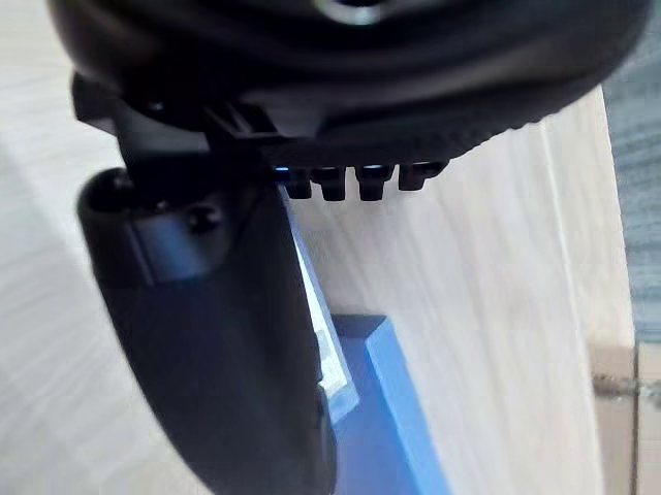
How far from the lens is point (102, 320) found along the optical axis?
12.14 inches

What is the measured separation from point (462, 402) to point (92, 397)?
339 mm

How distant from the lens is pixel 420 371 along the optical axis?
25.8 centimetres

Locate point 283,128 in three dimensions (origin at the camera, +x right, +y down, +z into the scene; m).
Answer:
(-0.009, -0.020, 0.050)

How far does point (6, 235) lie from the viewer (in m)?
0.257

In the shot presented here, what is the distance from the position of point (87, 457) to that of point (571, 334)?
41.3 cm

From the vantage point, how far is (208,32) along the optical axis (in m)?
0.037

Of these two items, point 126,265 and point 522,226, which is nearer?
point 126,265

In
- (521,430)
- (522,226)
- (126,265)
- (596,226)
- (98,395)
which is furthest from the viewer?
(596,226)

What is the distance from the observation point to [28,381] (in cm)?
26.0

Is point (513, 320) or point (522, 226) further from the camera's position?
point (513, 320)

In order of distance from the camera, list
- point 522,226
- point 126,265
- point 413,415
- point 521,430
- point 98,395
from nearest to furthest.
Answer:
point 126,265 → point 522,226 → point 521,430 → point 413,415 → point 98,395

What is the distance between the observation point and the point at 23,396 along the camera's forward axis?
257 mm

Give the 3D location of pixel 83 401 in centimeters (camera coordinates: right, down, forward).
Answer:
(-24.0, 14.3, 28.9)

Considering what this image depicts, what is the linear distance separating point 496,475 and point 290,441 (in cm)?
27.6

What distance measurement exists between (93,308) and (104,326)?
0.021 meters

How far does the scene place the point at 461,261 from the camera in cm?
20.0

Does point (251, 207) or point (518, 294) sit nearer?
point (251, 207)

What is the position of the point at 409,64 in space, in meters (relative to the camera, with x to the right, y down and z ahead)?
(0.009, -0.023, 0.038)

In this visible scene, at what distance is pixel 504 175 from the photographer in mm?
165

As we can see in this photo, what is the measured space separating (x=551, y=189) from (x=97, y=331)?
1.276ft

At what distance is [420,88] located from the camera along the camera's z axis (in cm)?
4.0
